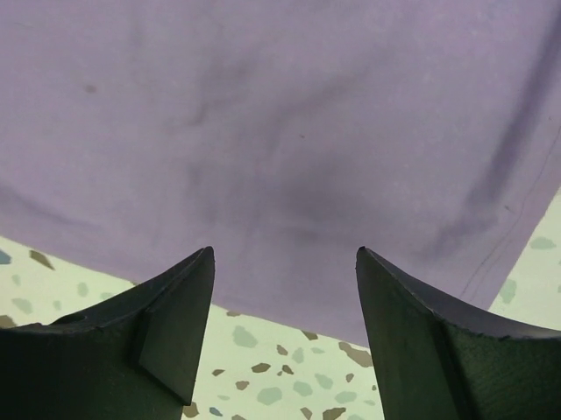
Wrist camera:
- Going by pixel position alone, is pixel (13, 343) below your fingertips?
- Yes.
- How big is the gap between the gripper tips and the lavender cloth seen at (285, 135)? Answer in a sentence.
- The lavender cloth lies roughly 6.9 cm from the fingertips.
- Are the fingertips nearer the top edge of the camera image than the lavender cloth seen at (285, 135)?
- No.
